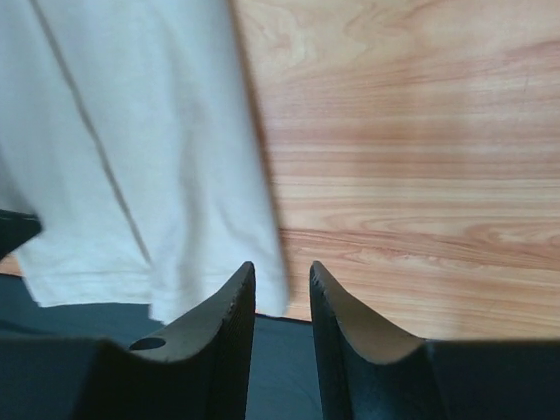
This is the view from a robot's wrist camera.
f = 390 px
- Estimate how far from the lens the spot at pixel [353, 169] is. (in millimeters)
- ~205 millimetres
- How far is the spot at pixel [267, 143] from where the picture was taken? (in millimeters)
- ~214 millimetres
- Which lies at a shorter distance from the camera: the spot at pixel [400, 12] or the spot at pixel [248, 290]?
- the spot at pixel [248, 290]
- Q: distance between the spot at pixel [353, 169] and the spot at pixel [247, 220]? (in millimeters)
- ~73 millimetres
- Check whether the distance from the camera to the spot at pixel [247, 220] is below 100 millimetres. Reply YES or NO.
- NO
- Camera-wise, the spot at pixel [249, 333] or the spot at pixel [176, 7], which is closer?
- the spot at pixel [249, 333]
